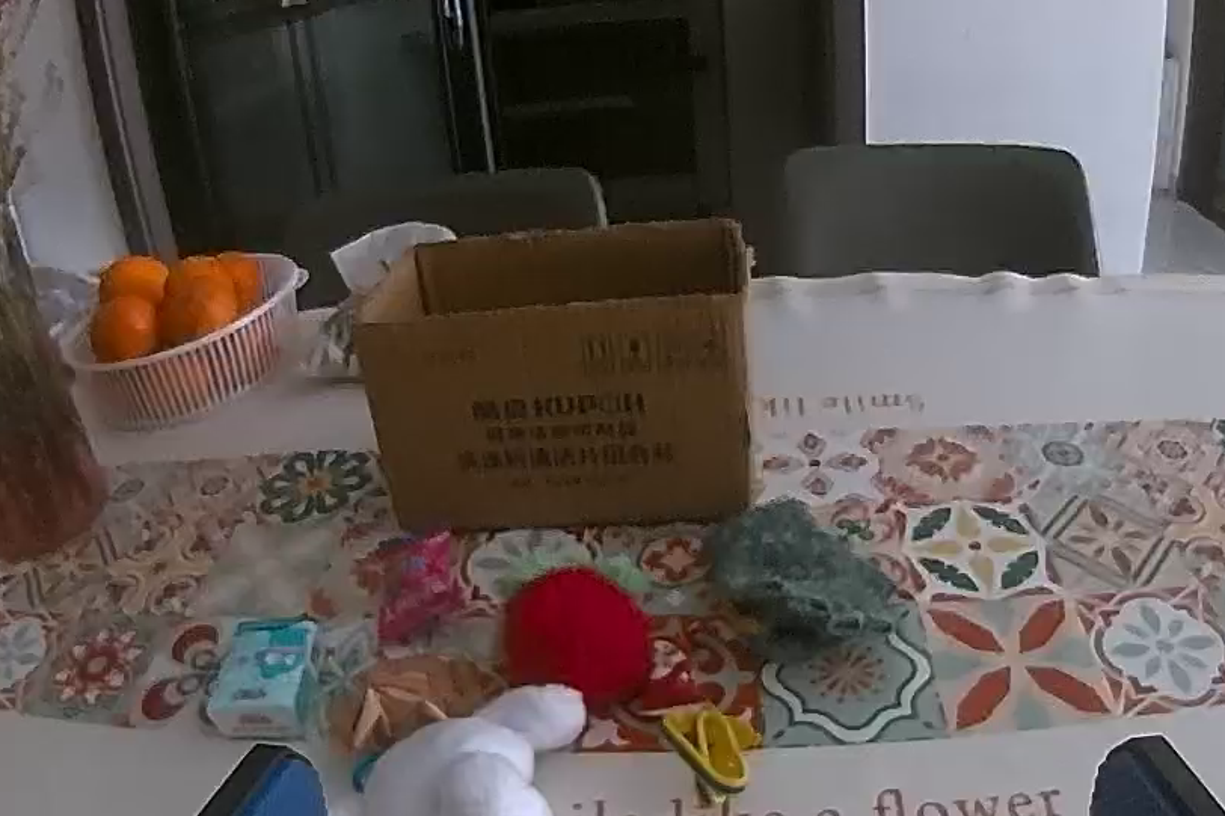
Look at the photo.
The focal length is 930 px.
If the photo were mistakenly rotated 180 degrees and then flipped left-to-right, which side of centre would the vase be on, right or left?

left

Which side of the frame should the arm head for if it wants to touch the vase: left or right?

left

